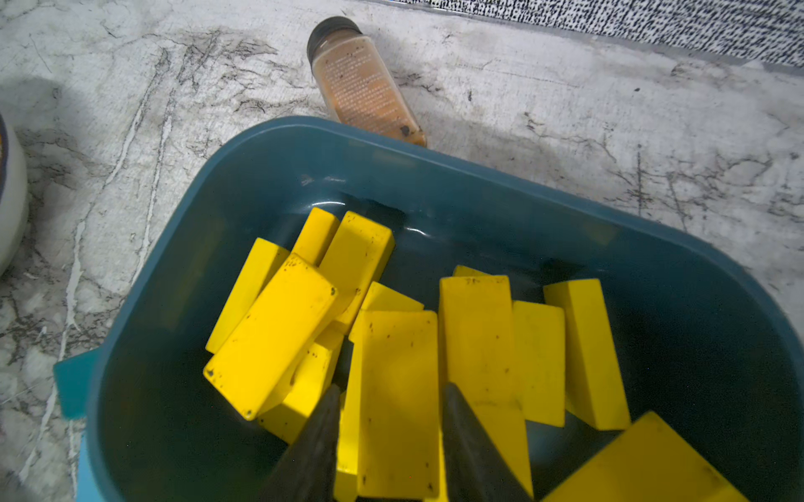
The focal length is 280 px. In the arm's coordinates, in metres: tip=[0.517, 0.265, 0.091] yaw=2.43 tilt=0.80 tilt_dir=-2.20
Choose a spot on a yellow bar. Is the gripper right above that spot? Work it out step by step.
Yellow bar: at (266, 255)
Where the gripper would land: (395, 399)
Offset right in the image ≈ -0.074 m
Offset up in the image ≈ 0.061 m
Image right, in the arm's axes = (cos(yaw), sin(yaw)) = (cos(2.43), sin(2.43)) = (-0.757, 0.653)
Image up, in the arm's axes = (-sin(yaw), cos(yaw)) = (-0.653, -0.757)
Move = offset right · image right + offset up · image up = -0.074 · (-0.757, 0.653) + 0.061 · (-0.653, -0.757) = (0.016, -0.094) m
Goal = tip + move = (0.517, 0.265) + (0.016, -0.094) = (0.533, 0.171) m
Length of the move = √(0.016² + (-0.094)²) = 0.095 m
Lined up (within 0.02 m)? 0.095 ≥ 0.02, so no
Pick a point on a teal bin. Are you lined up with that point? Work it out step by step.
Teal bin: at (704, 337)
Where the gripper would land: (395, 399)
Offset right in the image ≈ 0.123 m
Offset up in the image ≈ 0.021 m
Image right, in the arm's axes = (cos(yaw), sin(yaw)) = (cos(2.43), sin(2.43)) = (-0.757, 0.653)
Image up, in the arm's axes = (-sin(yaw), cos(yaw)) = (-0.653, -0.757)
Move = offset right · image right + offset up · image up = 0.123 · (-0.757, 0.653) + 0.021 · (-0.653, -0.757) = (-0.107, 0.064) m
Goal = tip + move = (0.517, 0.265) + (-0.107, 0.064) = (0.410, 0.329) m
Length of the move = √((-0.107)² + 0.064²) = 0.125 m
Lined up (within 0.02 m)? 0.125 ≥ 0.02, so no
